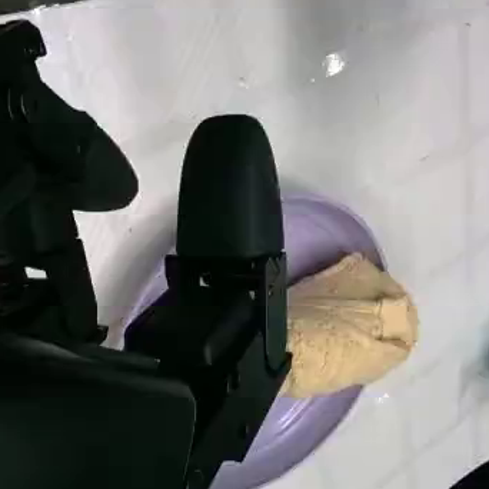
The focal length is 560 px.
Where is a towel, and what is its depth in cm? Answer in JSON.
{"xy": [353, 323], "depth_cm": 34.0}
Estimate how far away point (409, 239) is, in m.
0.428
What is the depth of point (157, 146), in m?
0.297
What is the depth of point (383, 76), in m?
0.362
